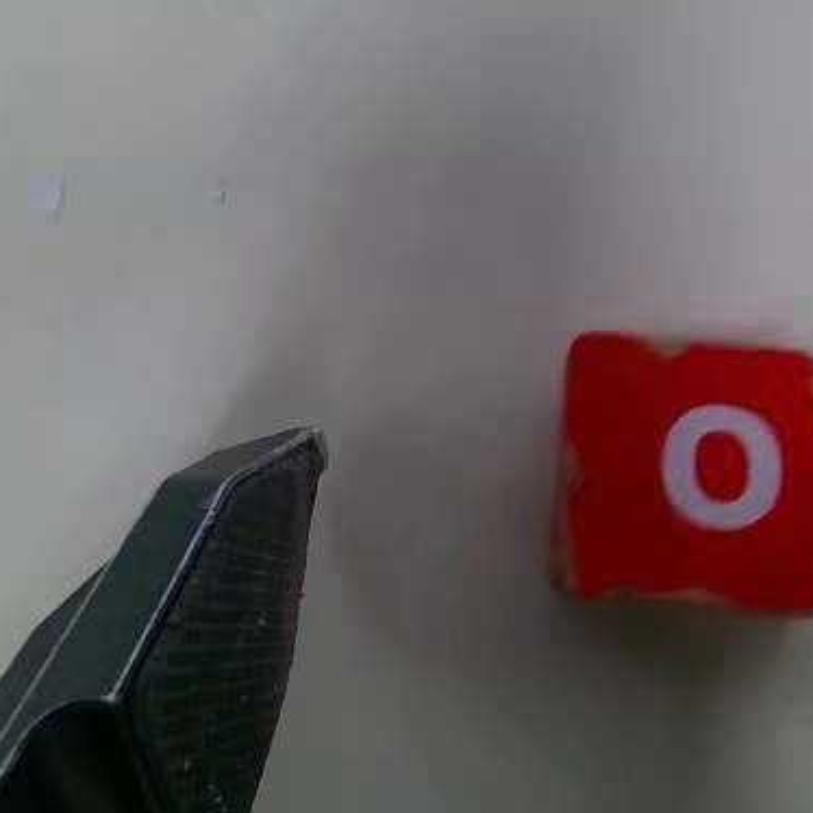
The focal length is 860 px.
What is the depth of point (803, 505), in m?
0.10
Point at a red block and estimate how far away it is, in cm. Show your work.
Location: (694, 485)
Edges: (690, 601), (708, 345)
Apparent size = √((708 − 690)² + (601 − 345)²) = 257 px
True size ≈ 2.9 cm
Distance = focal length × true size / apparent size = 860 × 2.9 / 257 = 9.7 cm
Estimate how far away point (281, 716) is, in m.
0.09
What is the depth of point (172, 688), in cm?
6.3
